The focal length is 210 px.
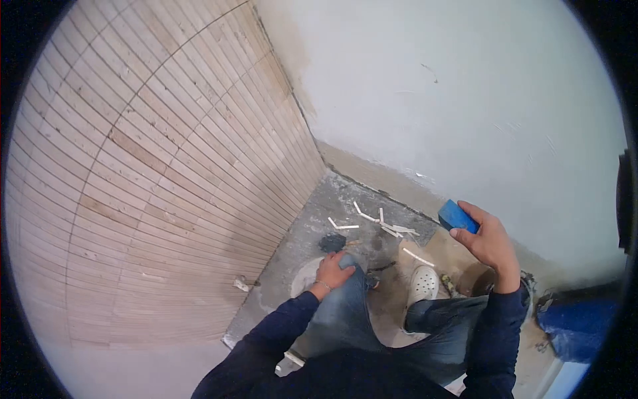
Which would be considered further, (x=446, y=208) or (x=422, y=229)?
(x=422, y=229)

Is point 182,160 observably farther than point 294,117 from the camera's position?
No

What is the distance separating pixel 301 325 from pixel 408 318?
1.416ft

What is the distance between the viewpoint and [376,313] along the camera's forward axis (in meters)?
0.698

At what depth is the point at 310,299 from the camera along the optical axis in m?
0.459

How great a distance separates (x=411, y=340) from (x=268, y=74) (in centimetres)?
103.2

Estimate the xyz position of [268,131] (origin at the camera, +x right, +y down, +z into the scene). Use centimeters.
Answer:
(-14.3, -19.0, 53.0)

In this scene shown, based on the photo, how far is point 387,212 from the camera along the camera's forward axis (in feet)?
2.736

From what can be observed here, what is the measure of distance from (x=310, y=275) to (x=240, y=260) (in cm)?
27.5

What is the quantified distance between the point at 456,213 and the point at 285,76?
1.712 ft

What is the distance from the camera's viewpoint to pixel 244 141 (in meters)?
0.475

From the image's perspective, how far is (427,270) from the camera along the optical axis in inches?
26.88

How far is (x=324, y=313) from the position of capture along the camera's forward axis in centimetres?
51.0

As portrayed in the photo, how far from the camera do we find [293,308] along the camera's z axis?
437mm

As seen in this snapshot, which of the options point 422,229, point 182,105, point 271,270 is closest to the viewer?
point 182,105

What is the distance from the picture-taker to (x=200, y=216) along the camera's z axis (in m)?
0.454

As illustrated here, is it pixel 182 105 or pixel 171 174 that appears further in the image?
pixel 171 174

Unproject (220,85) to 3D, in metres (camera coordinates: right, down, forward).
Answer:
(-0.206, -0.240, 0.339)

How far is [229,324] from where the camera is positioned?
783 millimetres

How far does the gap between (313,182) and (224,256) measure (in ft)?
1.595

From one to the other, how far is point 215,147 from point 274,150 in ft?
0.671

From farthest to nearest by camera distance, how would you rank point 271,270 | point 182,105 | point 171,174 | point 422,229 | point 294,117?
point 271,270 > point 422,229 > point 294,117 > point 171,174 > point 182,105

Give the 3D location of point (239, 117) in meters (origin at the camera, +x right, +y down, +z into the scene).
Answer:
(-0.190, -0.195, 0.428)
